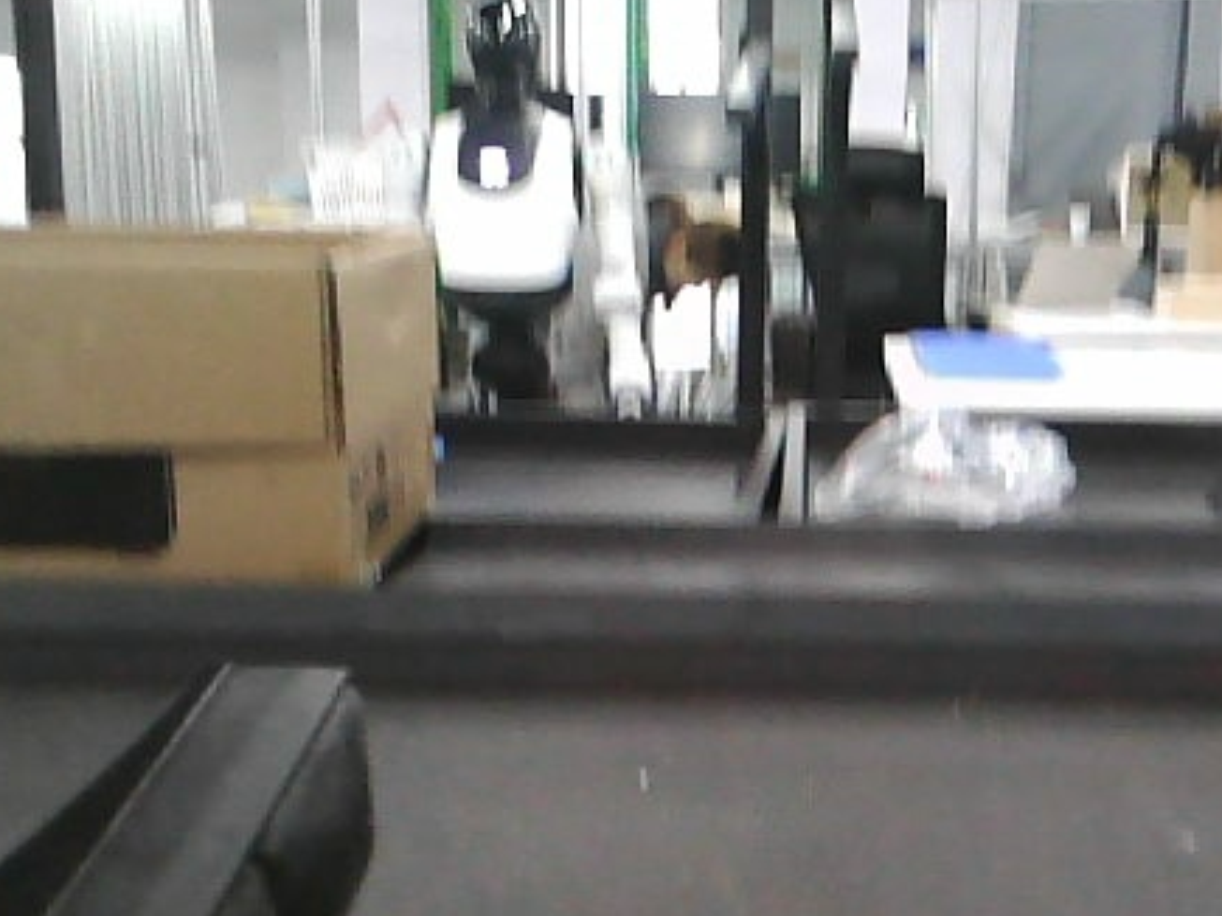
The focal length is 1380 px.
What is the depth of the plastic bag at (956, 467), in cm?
156.7
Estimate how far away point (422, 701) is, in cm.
89.1
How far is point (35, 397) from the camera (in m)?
0.886
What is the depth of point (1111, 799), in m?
0.777
